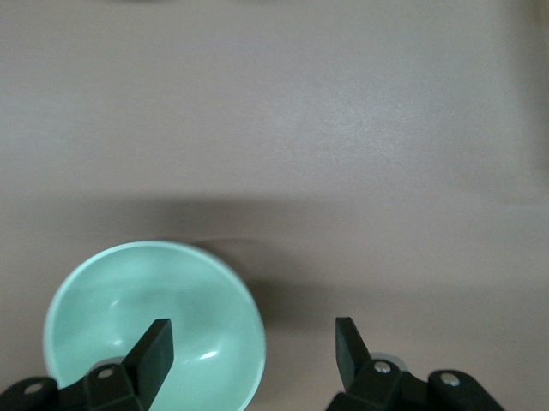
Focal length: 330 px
> I'd like the distance from the camera to point (62, 92). No need to be exact. Don't use digits.
twenty-three centimetres
> need distance point (62, 92) to the green bowl at (190, 312)
No need to be exact. Don't use digits.
eighteen centimetres
> The green bowl at (190, 312) — depth? No need to be exact. Don't use digits.
twenty-four centimetres
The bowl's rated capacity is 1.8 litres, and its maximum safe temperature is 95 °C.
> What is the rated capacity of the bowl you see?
1.8 litres
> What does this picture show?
It shows a glossy mint-coloured bowl on a plain pale surface, with two black gripper fingers at the bottom edge.
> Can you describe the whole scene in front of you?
A shiny, light turquoise bowl sits on a plain greyish-beige surface, partly behind my left gripper finger. Both of my black gripper fingers reach in from the bottom of the view. The rest of the surface is mostly empty, with some soft shadows and a faint sheen.
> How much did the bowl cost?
I can't tell from the photo.
